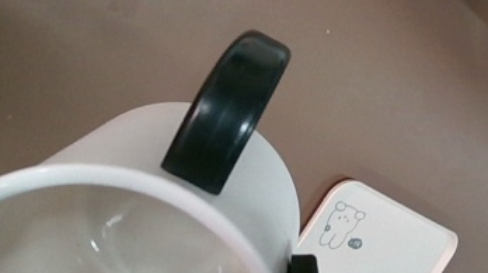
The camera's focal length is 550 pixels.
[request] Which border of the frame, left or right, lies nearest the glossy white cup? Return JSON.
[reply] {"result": "left"}
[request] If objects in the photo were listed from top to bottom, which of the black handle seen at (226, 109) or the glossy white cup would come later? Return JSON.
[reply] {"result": "the glossy white cup"}
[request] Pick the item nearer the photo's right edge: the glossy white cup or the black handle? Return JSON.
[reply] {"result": "the black handle"}
